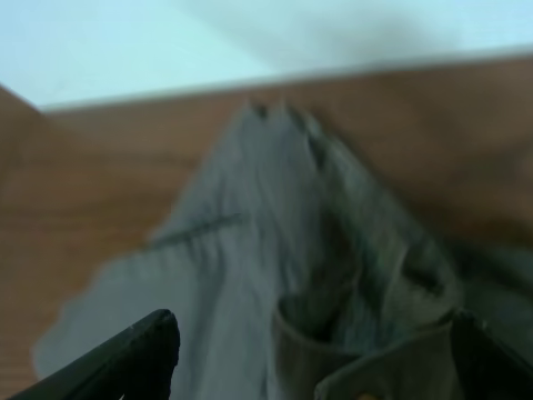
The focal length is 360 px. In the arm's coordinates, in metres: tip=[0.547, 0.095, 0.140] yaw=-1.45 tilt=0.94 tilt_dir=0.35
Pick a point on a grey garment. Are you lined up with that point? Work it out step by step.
Grey garment: at (272, 255)
Going straight down, the gripper lands at: (382, 355)
Error right in the image ≈ -0.073 m
Error up in the image ≈ 0.067 m
Image right, in the arm's axes = (cos(yaw), sin(yaw)) = (cos(-1.45), sin(-1.45)) = (0.121, -0.993)
Image up, in the arm's axes = (-sin(yaw), cos(yaw)) = (0.993, 0.121)
Move = error right * image right + error up * image up = -0.073 * (0.121, -0.993) + 0.067 * (0.993, 0.121) = (0.058, 0.081) m
Target = tip + move = (0.547, 0.095) + (0.058, 0.081) = (0.605, 0.176) m
Length of the move = sqrt(0.058^2 + 0.081^2) = 0.100 m
Lined up (within 0.02 m)? 0.100 >= 0.02, so no
